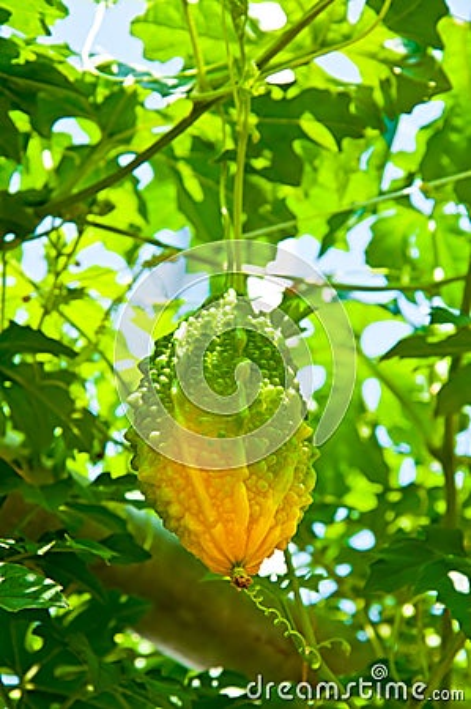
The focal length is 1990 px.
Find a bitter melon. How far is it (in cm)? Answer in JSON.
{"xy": [221, 487], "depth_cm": 87.1}
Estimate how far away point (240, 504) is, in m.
0.868
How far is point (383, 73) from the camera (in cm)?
120.6
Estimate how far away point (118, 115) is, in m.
1.199
